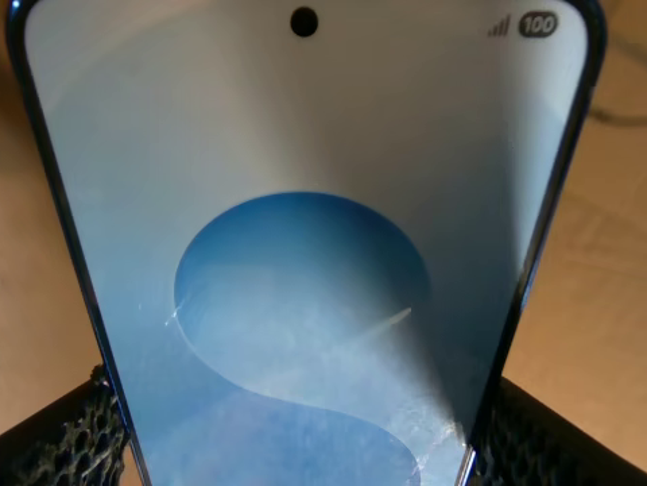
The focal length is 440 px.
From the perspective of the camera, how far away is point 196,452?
8.6cm

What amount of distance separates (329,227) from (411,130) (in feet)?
0.060

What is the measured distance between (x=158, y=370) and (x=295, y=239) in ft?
0.118

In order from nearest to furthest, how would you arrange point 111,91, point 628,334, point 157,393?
point 111,91
point 157,393
point 628,334

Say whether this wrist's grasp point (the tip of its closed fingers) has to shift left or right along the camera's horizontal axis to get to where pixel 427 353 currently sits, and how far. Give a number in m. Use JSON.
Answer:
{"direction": "right", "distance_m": 0.023}

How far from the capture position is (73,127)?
0.191 ft

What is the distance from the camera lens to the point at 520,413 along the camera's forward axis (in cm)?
8.1

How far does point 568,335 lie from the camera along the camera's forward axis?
806 millimetres

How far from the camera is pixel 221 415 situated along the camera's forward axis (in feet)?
0.270

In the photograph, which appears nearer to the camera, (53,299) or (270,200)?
(270,200)

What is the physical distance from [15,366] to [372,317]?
13.6cm

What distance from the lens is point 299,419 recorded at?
83 mm

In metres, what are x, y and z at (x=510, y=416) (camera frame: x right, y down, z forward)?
(0.035, 0.033, 0.084)

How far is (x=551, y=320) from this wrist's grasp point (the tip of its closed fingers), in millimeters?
847

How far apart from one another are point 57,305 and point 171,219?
10.6cm

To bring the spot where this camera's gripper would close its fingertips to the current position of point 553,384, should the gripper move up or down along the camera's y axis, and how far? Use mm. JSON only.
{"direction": "down", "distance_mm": 232}

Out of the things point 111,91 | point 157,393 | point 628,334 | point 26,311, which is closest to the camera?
point 111,91

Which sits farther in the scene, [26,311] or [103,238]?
[26,311]

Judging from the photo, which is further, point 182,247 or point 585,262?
point 585,262

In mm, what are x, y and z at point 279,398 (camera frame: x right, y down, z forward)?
(-8, 29, 81)

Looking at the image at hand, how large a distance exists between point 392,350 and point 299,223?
0.029 metres

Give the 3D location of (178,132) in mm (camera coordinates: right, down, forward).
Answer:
(-20, -15, 59)

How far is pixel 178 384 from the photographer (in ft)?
0.259

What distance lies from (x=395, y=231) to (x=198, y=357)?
0.134 ft

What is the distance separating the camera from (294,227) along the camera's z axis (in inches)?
2.62

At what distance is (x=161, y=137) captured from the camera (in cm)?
6.0

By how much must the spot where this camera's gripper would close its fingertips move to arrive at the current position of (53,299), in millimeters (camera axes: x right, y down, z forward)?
(-85, -15, 46)
